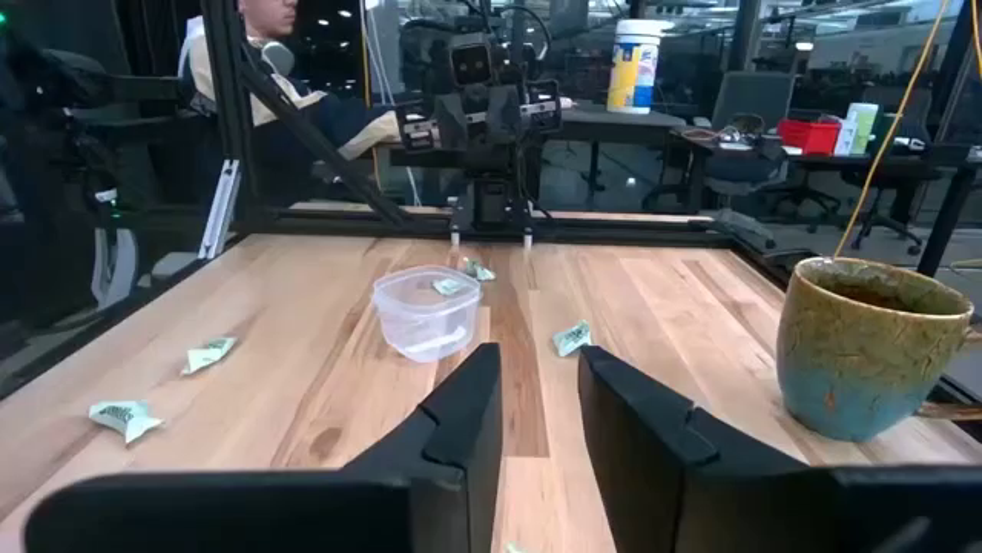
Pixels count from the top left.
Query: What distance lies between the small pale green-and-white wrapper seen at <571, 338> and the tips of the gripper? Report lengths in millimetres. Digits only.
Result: 370
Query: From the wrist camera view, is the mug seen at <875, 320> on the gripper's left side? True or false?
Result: false
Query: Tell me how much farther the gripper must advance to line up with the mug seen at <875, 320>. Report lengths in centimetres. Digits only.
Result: 18.4
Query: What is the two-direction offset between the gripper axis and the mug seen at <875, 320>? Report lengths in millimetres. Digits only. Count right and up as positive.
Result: [223, -77]
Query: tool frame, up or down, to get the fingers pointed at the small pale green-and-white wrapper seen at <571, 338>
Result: down
